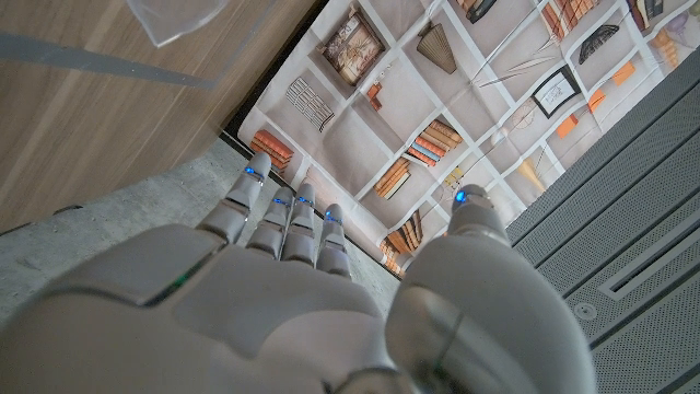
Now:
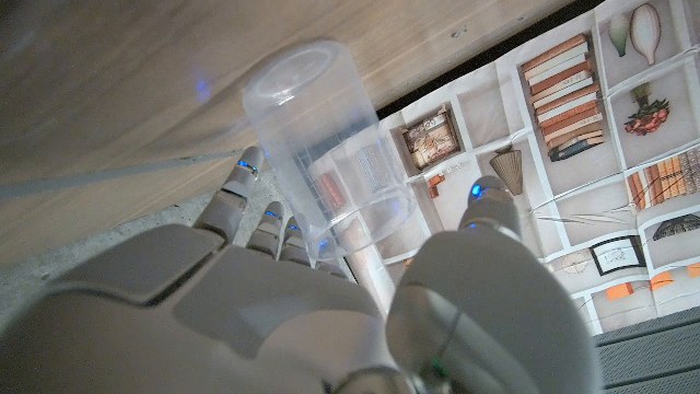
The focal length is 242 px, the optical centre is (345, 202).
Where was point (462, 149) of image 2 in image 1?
[386, 47]
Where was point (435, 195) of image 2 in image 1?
[378, 106]
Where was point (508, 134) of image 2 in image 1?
[423, 10]
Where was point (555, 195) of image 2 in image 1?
[486, 57]
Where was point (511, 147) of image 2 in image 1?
[430, 23]
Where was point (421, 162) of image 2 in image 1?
[352, 77]
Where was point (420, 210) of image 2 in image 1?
[370, 128]
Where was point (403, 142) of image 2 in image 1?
[326, 63]
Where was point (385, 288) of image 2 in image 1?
[368, 224]
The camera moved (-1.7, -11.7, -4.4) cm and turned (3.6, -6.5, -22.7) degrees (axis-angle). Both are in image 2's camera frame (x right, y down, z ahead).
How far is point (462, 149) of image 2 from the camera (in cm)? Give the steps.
In image 1: (386, 47)
Lens distortion: small, but non-square pixels can throw off triangulation
Estimated depth: about 68.2 cm
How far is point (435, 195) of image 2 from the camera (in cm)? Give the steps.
In image 1: (378, 106)
Lens distortion: small, but non-square pixels can throw off triangulation
Estimated depth: about 72.0 cm
